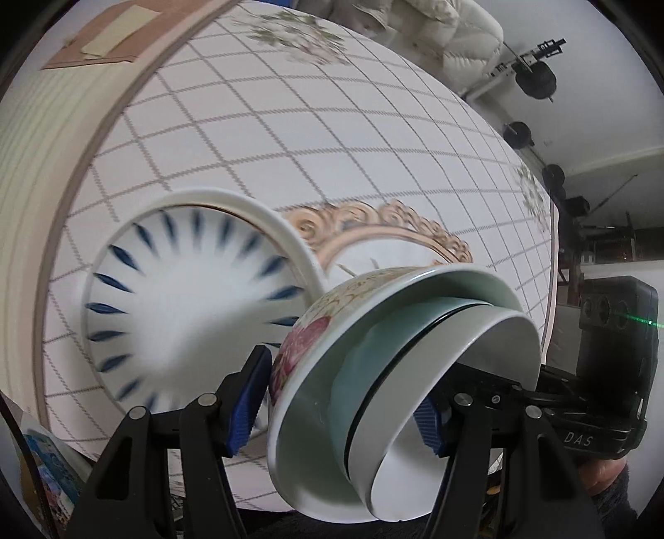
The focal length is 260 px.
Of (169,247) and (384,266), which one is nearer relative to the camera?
(169,247)

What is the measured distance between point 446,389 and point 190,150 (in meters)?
0.26

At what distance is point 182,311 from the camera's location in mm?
168

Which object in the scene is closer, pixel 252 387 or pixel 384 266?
pixel 252 387

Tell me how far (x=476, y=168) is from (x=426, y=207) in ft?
0.49

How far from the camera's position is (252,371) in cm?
9.5

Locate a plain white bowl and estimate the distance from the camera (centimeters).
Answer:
(499, 345), 12.0 centimeters

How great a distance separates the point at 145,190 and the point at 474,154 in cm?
44.1

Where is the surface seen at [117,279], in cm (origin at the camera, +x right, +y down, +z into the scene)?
(-16.0, -0.2, 13.8)

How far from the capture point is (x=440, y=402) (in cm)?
7.5

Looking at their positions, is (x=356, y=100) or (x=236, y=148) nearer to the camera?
(x=236, y=148)

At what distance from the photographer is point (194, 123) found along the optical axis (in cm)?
18.7

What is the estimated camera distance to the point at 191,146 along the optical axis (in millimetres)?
188

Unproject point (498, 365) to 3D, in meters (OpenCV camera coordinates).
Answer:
(0.099, 0.051, 0.124)

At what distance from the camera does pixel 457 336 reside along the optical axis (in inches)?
2.95

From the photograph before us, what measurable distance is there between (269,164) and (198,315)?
0.15m

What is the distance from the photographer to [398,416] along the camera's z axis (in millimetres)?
70

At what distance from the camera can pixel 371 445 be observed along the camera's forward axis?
0.07 meters

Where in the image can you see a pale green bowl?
(374, 373)

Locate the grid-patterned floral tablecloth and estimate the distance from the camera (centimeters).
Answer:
[374, 137], 25.6 centimeters
